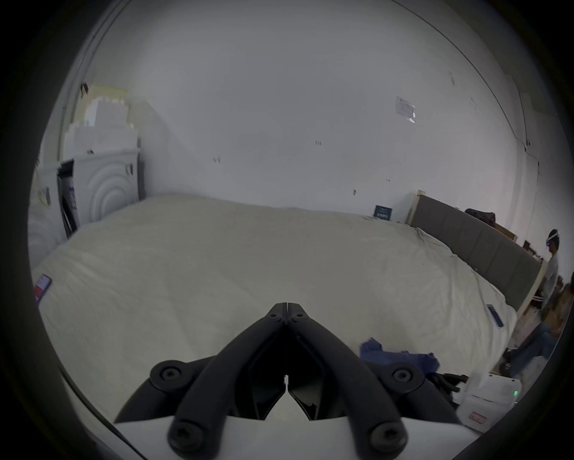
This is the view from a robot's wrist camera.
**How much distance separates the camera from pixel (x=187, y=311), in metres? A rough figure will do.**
0.28 metres.

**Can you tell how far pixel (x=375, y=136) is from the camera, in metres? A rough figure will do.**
0.99 metres.

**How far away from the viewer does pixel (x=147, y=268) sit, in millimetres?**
338 millimetres.

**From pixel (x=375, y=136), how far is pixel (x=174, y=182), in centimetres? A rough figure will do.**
148 centimetres.

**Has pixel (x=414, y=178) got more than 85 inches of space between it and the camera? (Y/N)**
N.

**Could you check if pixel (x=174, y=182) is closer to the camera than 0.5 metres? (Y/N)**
N.

